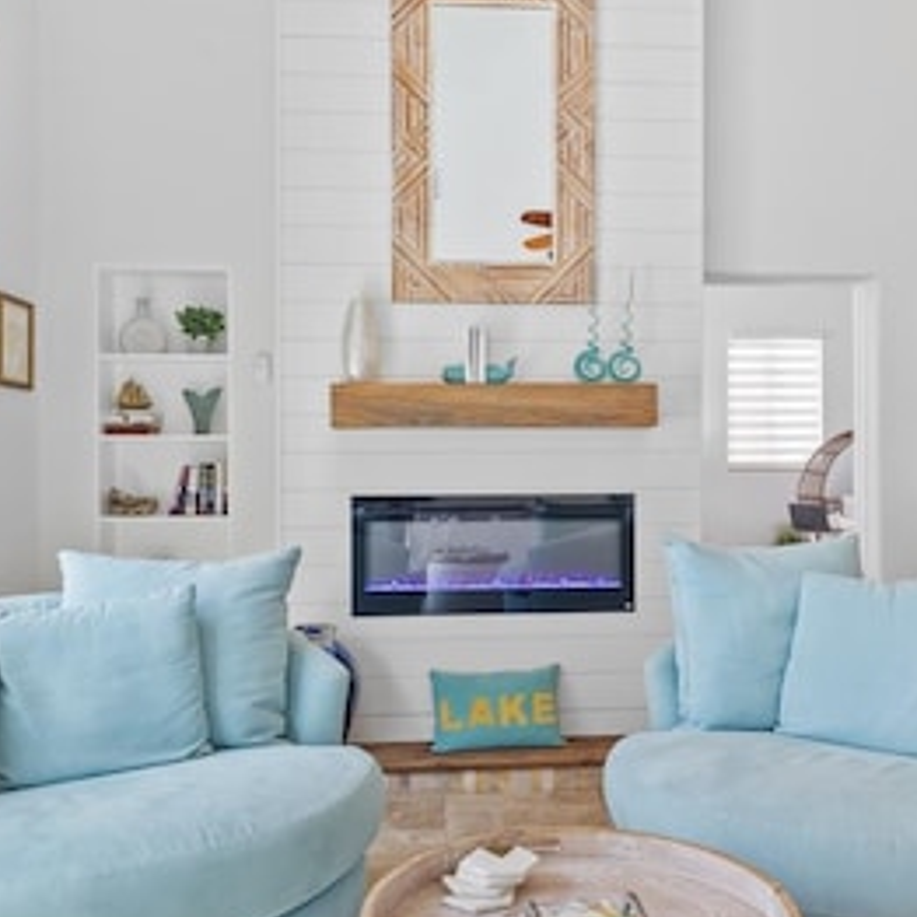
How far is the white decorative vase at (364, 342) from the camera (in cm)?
425.4
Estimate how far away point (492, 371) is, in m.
4.355
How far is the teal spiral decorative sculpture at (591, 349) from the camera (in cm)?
439.8
